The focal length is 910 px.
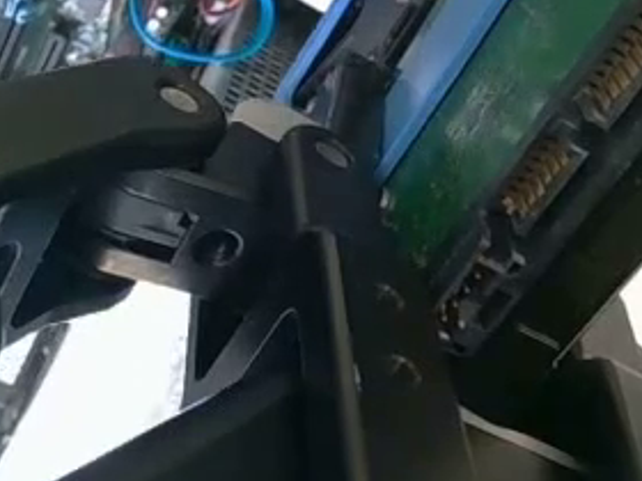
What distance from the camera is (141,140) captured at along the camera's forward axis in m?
0.100

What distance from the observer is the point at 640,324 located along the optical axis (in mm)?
546

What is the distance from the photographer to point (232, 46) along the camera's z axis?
35.0 cm

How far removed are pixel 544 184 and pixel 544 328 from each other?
0.72 inches

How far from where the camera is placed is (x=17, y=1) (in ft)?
1.397

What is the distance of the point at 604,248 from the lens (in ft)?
0.336

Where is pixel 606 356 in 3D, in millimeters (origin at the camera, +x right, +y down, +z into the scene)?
(36, 14, 112)

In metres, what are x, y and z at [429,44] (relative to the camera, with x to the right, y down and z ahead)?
(0.017, -0.030, 0.135)

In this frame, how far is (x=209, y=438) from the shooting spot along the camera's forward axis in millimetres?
77

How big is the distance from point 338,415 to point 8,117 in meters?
0.045

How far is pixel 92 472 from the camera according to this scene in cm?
7.1

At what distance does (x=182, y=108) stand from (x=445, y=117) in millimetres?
37

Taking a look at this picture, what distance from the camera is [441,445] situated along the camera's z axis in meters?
0.078

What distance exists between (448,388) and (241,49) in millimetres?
268

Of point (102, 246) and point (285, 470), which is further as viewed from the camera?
point (102, 246)

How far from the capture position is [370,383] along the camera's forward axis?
80 mm

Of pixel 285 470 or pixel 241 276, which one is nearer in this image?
pixel 285 470

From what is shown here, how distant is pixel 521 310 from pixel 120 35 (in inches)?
11.39

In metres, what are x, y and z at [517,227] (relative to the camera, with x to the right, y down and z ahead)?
(0.023, -0.002, 0.105)
